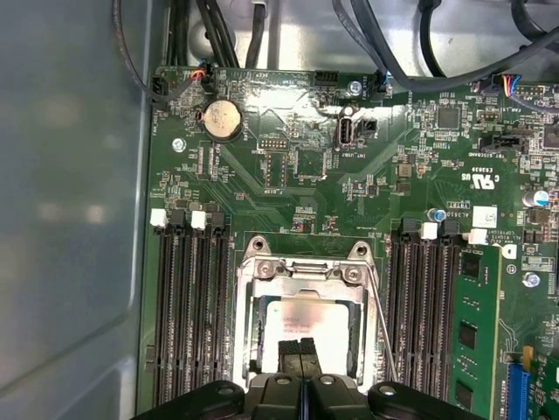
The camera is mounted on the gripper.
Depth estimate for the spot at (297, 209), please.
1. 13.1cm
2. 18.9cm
2
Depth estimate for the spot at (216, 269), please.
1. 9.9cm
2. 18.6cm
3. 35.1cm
2
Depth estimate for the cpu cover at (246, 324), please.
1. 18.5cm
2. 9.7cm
1
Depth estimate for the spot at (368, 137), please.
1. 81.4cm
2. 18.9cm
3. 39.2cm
2
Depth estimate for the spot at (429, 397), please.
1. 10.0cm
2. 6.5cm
1
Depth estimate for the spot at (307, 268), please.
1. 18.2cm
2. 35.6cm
1
